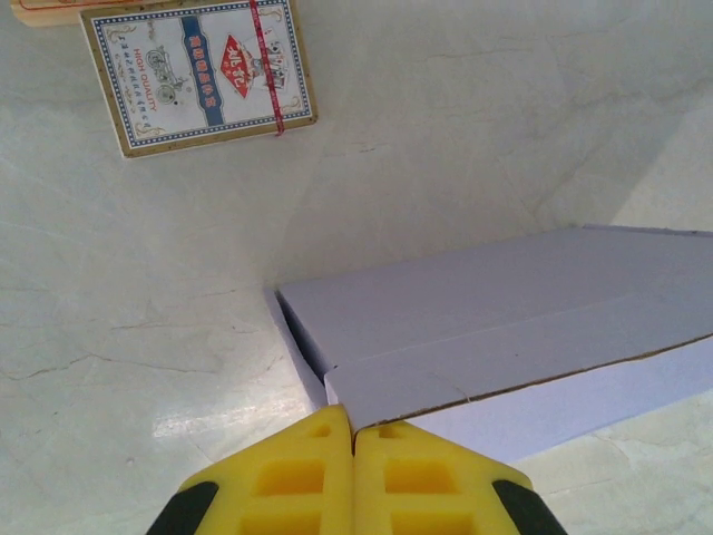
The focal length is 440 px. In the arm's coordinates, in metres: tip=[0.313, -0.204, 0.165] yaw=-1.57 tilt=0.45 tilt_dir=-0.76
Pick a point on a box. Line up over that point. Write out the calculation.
Box: pixel (451, 348)
Spot straight below the gripper: (265, 301)
Error right in the image: about 0.034 m
Error up in the image: about 0.010 m, ignoring height (the point only appears below the landing spot because of the viewpoint)
Image right, in the arm's axes = (cos(yaw), sin(yaw)) = (cos(-1.57), sin(-1.57)) = (0.001, -1.000)
Image up, in the arm's axes = (-sin(yaw), cos(yaw)) = (1.000, 0.001)
Move = error right * image right + error up * image up = 0.034 * (0.001, -1.000) + 0.010 * (1.000, 0.001) = (0.010, -0.034) m
New position = tip + move = (0.313, -0.204) + (0.010, -0.034) = (0.323, -0.238) m
Length of the move = sqrt(0.010^2 + (-0.034)^2) = 0.035 m
Lined up before moving (within 0.02 m)? 0.035 >= 0.02, so no
